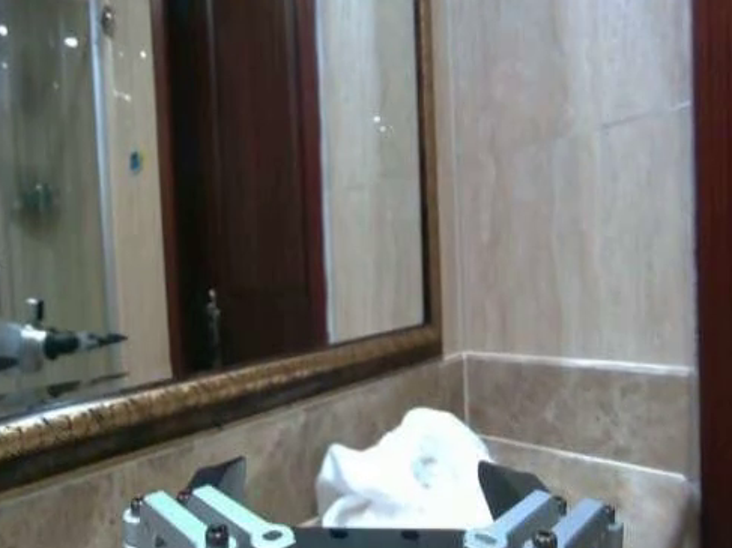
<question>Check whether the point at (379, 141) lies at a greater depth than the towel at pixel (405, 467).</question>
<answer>yep</answer>
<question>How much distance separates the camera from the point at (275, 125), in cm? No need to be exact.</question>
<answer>150 cm or so.</answer>
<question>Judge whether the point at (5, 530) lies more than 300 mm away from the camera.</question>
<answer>yep</answer>
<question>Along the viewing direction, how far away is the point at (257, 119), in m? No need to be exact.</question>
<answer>1.55 m.</answer>
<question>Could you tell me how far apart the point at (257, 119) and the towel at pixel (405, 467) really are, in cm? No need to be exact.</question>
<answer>Around 117 cm.</answer>
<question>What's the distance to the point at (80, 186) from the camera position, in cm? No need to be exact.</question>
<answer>213 cm from the camera.</answer>
